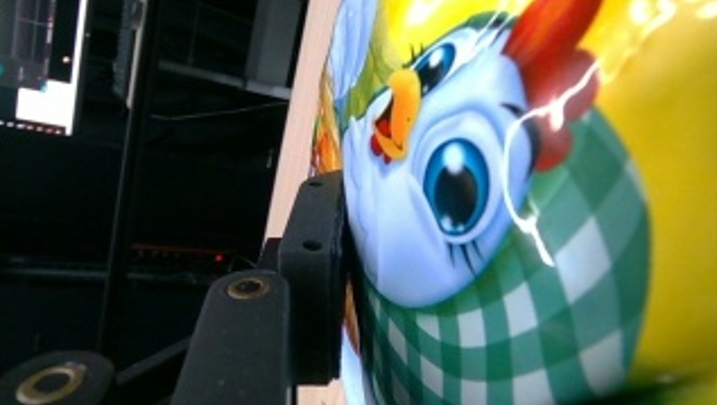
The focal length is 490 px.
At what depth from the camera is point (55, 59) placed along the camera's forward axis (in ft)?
4.799

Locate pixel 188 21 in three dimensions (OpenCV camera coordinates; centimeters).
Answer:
(-63.6, -68.1, 189.1)

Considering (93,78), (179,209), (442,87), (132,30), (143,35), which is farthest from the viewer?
(179,209)

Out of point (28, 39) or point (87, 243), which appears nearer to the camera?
point (28, 39)

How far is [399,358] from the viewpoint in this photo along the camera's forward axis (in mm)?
75

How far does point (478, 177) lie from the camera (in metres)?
0.058

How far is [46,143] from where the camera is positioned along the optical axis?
4.941 ft

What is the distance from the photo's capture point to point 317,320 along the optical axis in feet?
0.275

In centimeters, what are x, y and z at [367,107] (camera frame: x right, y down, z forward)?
(0.2, -1.5, 8.1)

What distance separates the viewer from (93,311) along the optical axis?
56.72 inches

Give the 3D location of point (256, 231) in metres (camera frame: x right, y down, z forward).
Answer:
(-0.423, 0.124, 2.076)

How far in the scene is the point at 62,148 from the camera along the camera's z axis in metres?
1.526

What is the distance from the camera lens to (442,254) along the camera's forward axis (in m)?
0.064

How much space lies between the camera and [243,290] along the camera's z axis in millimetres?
78

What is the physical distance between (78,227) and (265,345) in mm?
1865

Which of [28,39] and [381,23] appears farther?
[28,39]

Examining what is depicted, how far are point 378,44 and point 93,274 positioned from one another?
1.762m

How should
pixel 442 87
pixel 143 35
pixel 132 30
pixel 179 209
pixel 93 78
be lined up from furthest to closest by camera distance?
pixel 179 209, pixel 93 78, pixel 132 30, pixel 143 35, pixel 442 87

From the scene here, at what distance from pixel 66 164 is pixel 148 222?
429 millimetres

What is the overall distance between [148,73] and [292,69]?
0.709 metres

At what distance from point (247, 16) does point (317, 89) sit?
1672 mm

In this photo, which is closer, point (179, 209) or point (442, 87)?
point (442, 87)

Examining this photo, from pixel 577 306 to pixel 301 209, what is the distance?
0.193 feet
